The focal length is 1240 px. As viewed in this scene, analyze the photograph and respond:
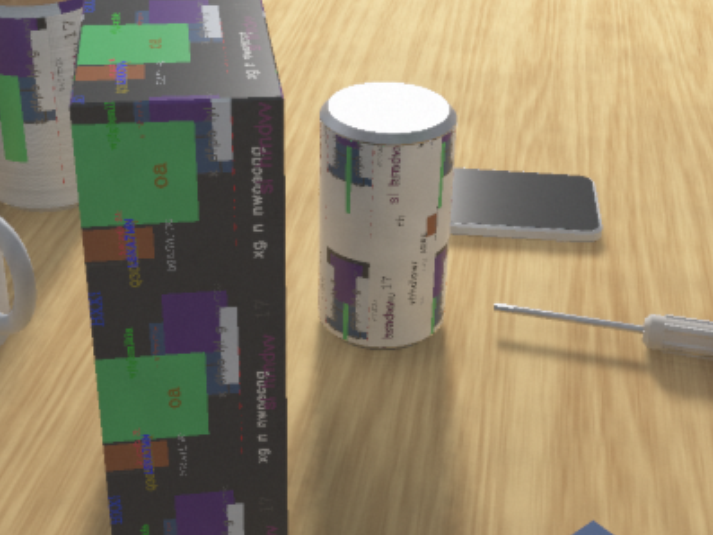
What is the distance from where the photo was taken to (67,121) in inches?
28.20

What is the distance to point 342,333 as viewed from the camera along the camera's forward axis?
631 millimetres

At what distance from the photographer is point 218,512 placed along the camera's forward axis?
427mm

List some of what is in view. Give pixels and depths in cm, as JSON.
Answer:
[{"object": "box", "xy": [185, 280], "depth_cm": 37.8}, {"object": "can", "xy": [385, 214], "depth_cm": 58.7}]

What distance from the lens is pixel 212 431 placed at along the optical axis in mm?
409

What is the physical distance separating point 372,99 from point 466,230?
0.504 ft

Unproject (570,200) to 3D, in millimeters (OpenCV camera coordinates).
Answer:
(131, -41, 756)

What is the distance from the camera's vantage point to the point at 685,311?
66.8 cm

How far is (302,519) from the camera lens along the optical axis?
529 millimetres

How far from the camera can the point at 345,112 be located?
0.59 meters

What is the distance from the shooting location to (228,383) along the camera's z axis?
1.311 feet

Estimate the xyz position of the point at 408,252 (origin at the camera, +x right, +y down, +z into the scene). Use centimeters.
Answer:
(2.5, -0.7, 60.0)
